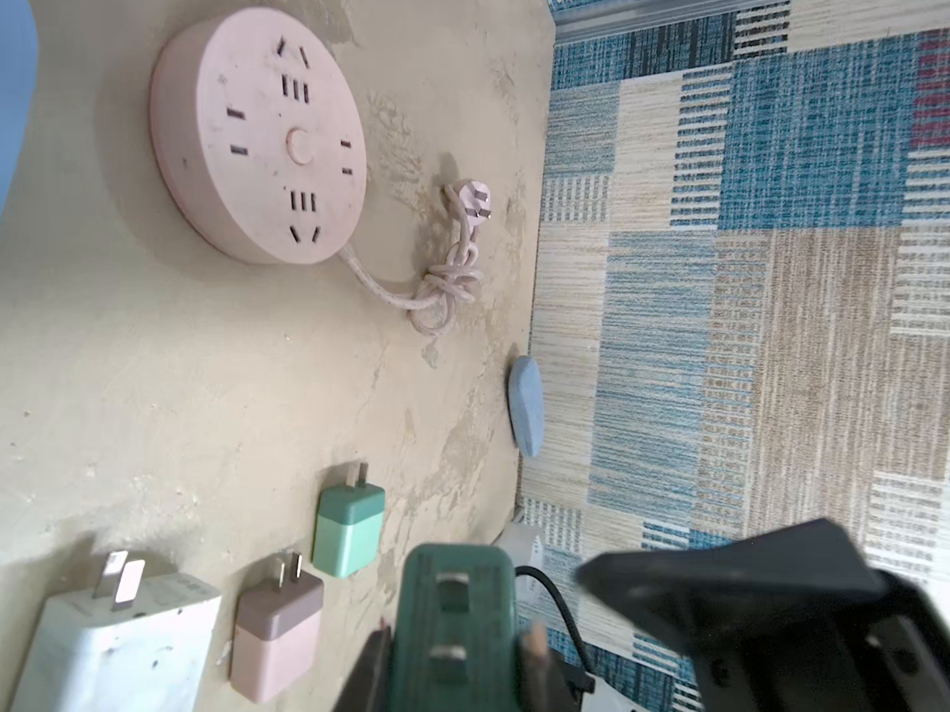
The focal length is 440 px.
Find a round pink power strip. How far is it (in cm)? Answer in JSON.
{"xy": [258, 141], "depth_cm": 17.9}
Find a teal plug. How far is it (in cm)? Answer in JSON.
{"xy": [350, 505], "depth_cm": 27.6}
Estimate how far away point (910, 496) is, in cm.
50.2
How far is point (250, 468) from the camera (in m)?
0.228
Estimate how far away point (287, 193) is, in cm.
19.3
